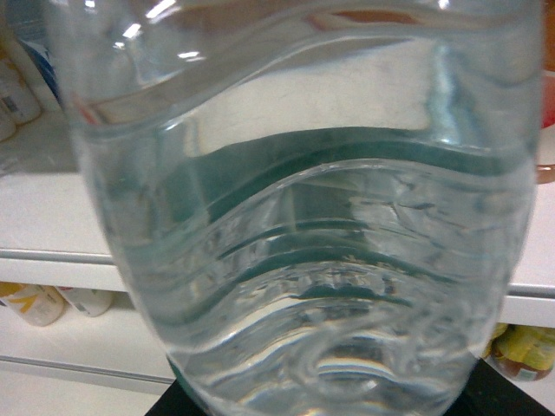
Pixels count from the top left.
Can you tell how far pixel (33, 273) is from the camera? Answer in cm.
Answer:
approximately 35.3 cm
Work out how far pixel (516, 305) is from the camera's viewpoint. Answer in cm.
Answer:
approximately 25.3 cm
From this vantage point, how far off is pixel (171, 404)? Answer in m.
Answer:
approximately 0.061 m
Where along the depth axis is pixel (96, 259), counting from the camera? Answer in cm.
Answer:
approximately 32.5 cm
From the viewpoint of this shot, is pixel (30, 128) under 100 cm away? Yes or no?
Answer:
yes
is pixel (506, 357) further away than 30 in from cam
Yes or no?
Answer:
no
